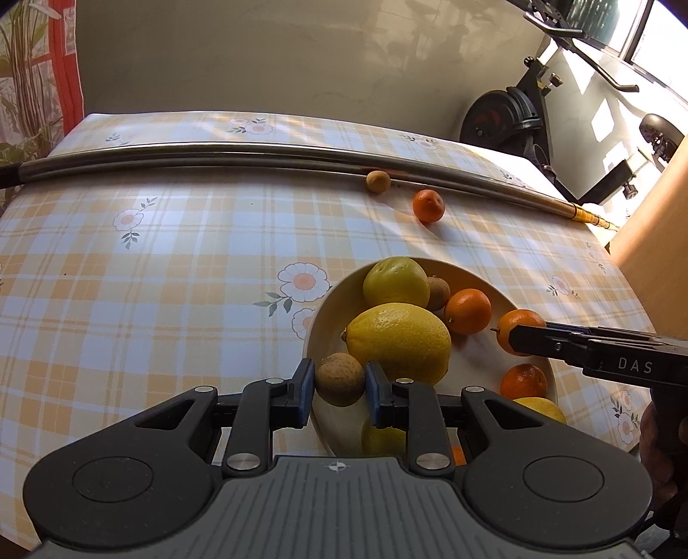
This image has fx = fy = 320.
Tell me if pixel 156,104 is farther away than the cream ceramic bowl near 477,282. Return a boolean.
true
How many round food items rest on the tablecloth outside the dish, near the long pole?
Two items
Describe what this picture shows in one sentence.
A black robotic gripper holds a round brown nut above a pale dish of fruit on a checked, flowered tablecloth, while another gripper reaches in from the right.
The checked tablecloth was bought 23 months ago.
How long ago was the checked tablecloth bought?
The tablecloth was bought 23 months ago.
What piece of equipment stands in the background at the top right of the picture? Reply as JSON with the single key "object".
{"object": "exercise bike"}
